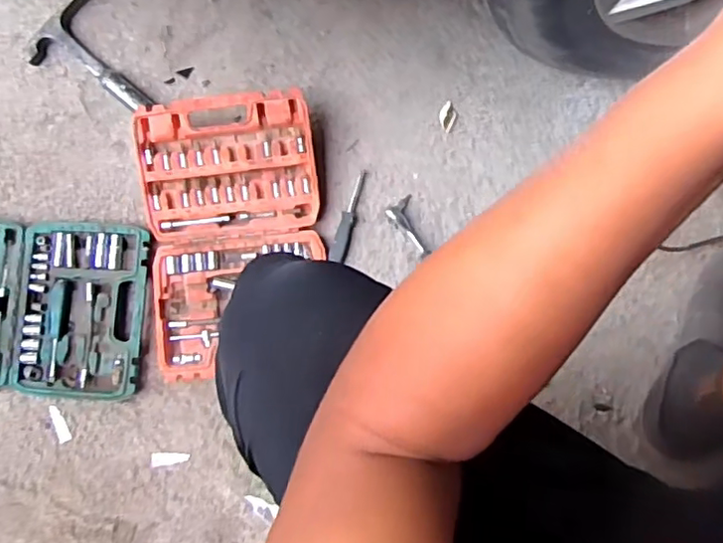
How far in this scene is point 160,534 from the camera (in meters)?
0.867

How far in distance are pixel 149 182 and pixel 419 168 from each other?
39.6cm

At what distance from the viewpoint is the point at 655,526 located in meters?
0.479

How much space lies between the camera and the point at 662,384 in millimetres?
819

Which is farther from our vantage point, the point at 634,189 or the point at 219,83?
the point at 219,83

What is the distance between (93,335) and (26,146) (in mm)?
330

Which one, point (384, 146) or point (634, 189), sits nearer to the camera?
point (634, 189)

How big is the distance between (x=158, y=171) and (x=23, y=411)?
16.44 inches

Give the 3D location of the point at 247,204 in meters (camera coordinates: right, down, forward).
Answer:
(-0.166, -0.098, 0.863)

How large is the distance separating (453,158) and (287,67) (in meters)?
0.288

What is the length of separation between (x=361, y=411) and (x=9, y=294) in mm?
782

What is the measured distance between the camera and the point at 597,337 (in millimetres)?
870

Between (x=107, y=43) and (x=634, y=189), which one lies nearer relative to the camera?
(x=634, y=189)

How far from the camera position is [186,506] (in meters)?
0.870

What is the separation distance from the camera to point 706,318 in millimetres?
799

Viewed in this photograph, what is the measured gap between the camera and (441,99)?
892 mm

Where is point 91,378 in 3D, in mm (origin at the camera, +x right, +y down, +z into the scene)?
(-400, 156, 877)

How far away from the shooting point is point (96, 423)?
888 mm

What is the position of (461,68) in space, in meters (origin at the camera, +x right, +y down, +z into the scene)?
(0.145, -0.302, 0.896)

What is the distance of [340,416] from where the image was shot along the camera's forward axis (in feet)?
1.057

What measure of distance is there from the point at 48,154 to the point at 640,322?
91.7cm
